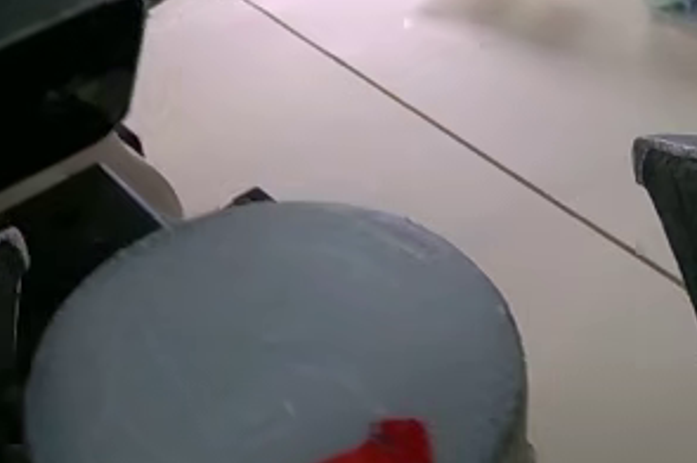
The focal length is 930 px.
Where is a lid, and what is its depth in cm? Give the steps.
Position in the image: (275, 398)
Endpoints: (32, 456), (525, 378)
Size in pixels = sqrt((525 - 32)^2 + (456 - 378)^2) = 499 px
Real size: about 4.4 cm
Depth = focal length * real size / size in pixels = 930 * 4.4 / 499 = 8.2 cm
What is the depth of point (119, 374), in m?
0.089
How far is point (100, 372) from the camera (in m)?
0.090
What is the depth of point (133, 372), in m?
0.088
